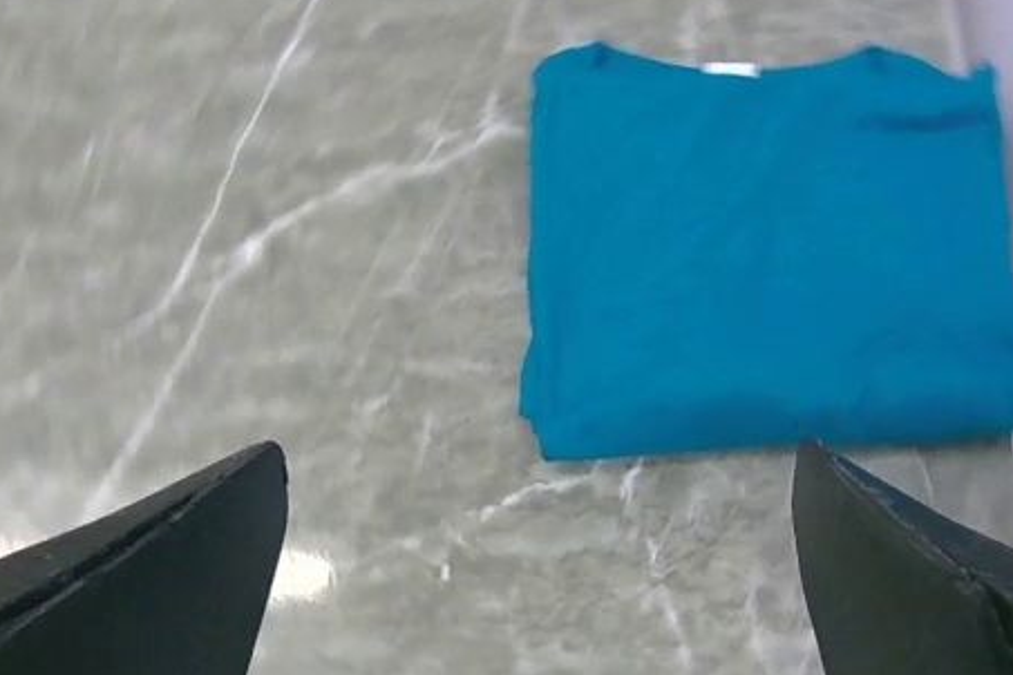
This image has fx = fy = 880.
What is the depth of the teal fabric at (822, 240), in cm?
41.5
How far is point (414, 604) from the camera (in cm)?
37.5
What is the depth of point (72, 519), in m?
0.384
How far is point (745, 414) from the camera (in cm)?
38.5
